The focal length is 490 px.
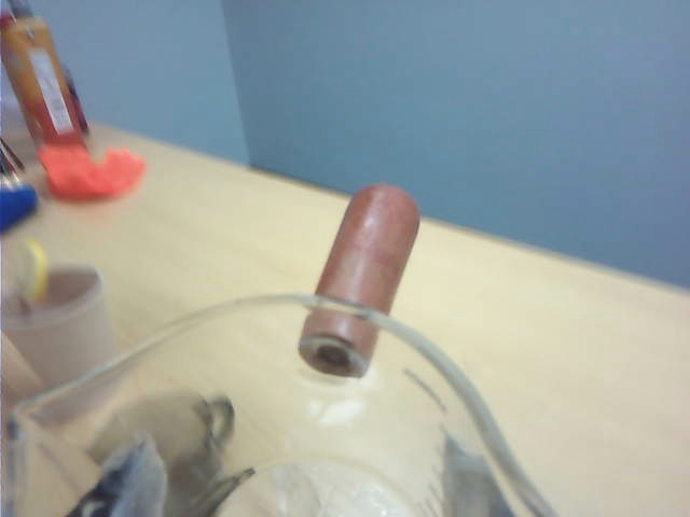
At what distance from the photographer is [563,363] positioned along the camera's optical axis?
15.77 inches

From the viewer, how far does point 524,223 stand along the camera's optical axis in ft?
5.612

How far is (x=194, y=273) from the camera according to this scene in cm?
54.9

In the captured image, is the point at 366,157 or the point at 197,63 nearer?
the point at 366,157

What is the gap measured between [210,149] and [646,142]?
1.902 m

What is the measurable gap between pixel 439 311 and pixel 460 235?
0.509 ft

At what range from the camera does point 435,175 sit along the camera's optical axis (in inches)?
73.56

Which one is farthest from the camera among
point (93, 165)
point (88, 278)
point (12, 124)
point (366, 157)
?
point (366, 157)

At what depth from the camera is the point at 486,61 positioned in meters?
1.532

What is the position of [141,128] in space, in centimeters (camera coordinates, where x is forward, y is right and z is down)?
(211.7, -90.0, -55.2)

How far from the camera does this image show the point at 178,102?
2235mm

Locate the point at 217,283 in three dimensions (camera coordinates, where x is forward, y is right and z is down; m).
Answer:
(0.527, -0.144, 0.029)

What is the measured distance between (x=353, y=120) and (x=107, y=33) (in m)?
0.994

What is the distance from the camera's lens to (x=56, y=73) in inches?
32.30

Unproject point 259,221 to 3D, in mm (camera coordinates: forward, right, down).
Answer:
(649, -122, -47)

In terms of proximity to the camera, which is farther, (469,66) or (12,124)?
(469,66)

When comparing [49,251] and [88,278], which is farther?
[49,251]

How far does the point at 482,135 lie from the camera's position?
1657mm

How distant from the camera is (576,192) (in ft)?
5.039

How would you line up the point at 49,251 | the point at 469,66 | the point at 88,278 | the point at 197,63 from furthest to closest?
the point at 197,63 > the point at 469,66 > the point at 49,251 > the point at 88,278

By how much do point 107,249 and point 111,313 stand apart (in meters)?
0.146

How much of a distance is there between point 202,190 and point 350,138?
1.412 metres

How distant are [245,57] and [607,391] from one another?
7.593 ft
